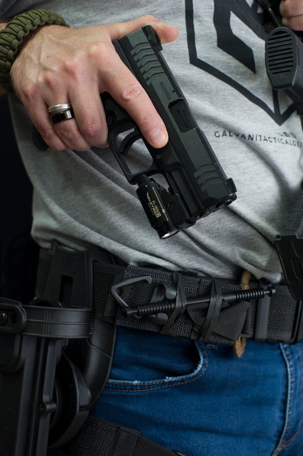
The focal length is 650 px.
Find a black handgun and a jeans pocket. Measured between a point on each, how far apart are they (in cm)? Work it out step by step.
Black handgun: pixel (179, 151), depth ~ 57.9 cm
Jeans pocket: pixel (154, 361), depth ~ 63.0 cm
Difference across the image ~ 19.9 cm
Depth difference = 63.0 - 57.9 = 5.1 cm
Total distance = sqrt(difference across the image**2 + depth difference**2) = sqrt(19.9**2 + 5.1**2) = 20.5 cm
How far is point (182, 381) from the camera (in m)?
0.62
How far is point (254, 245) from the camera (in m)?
0.65
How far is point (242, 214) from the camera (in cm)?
63.6
